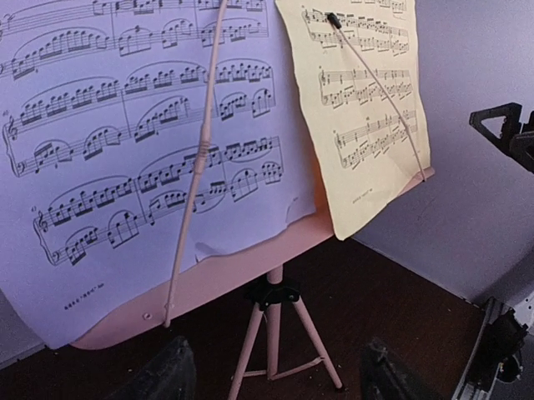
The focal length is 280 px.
is the page at (104, 78) left of the jaws
yes

The page at (104, 78) - up or down from the gripper axis in the wrist image?
up

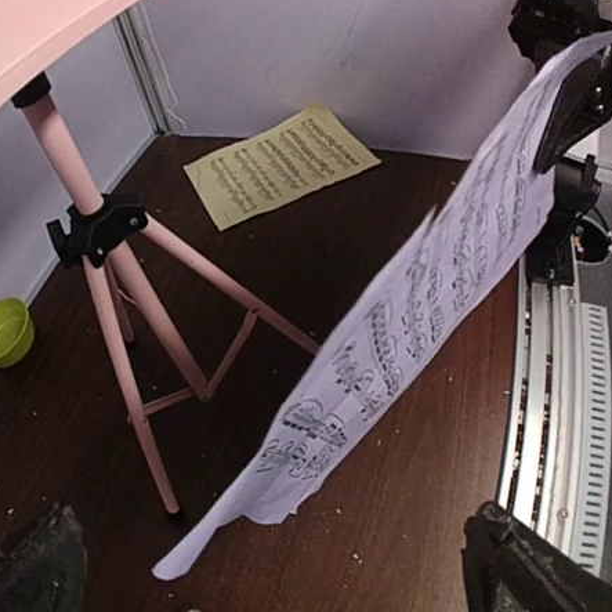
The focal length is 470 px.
is the stand at (101, 218) left of the jaws
yes

The stand at (101, 218) - up or down from the gripper axis in the wrist image?
up

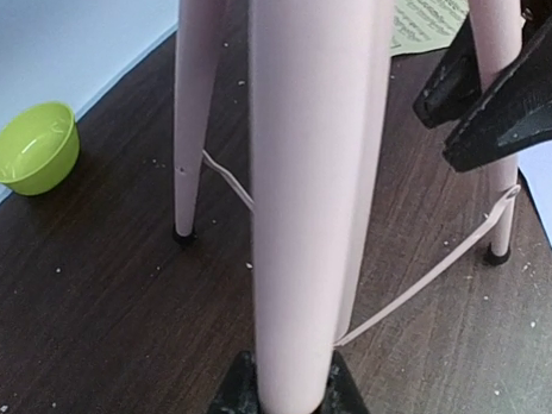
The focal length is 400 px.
is the pink leg at (490, 19) left of the jaws
no

The stand leg at (315, 11) - up or down from the gripper axis in the wrist image?
up

